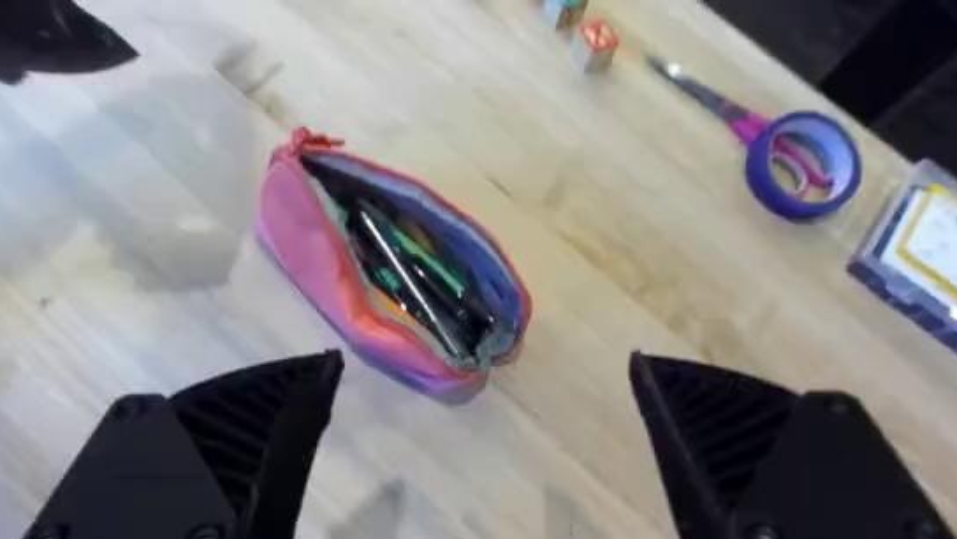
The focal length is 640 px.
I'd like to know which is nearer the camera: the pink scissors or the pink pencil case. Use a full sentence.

The nearer to the camera, of the pink scissors and the pink pencil case, is the pink pencil case.

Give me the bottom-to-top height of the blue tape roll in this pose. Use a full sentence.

In this pose, the height of the blue tape roll is 3.3 cm.

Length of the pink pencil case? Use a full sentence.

The maximum extent of the pink pencil case is roughly 21.6 cm.

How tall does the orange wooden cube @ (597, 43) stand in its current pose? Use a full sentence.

In this pose, the height of the orange wooden cube @ (597, 43) is 3.1 cm.

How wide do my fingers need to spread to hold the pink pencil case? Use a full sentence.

The span of the pink pencil case from edge to edge is 11.6 cm.

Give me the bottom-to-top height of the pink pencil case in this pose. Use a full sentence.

The pink pencil case stands 9.6 cm high.

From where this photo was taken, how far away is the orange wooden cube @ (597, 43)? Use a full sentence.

In this image, the depth of the orange wooden cube @ (597, 43) is roughly 58.1 cm.

